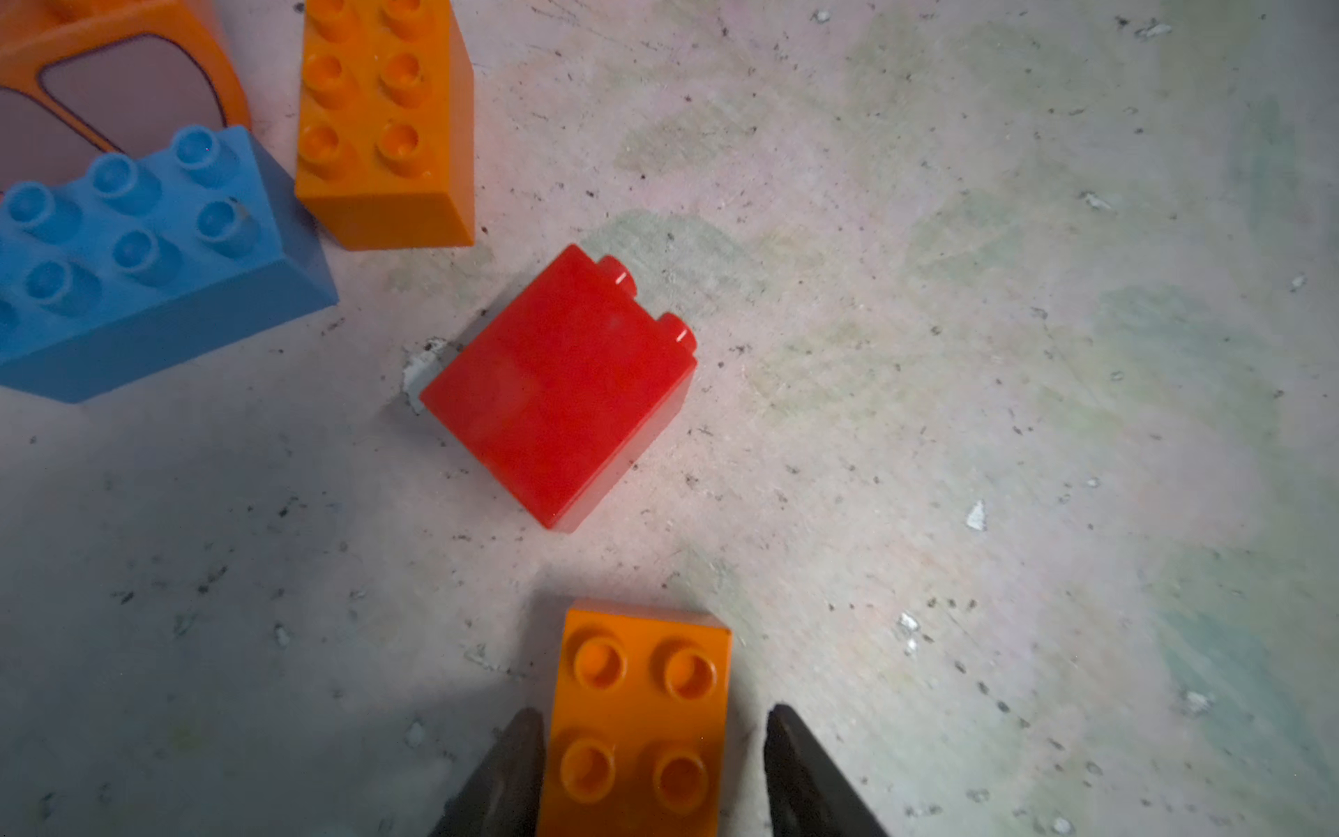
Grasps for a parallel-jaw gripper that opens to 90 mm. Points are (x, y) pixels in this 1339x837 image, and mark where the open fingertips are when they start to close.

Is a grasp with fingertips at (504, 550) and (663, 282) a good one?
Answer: Yes

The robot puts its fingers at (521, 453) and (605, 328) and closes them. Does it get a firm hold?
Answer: No

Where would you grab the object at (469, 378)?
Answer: [[476, 292], [681, 546]]

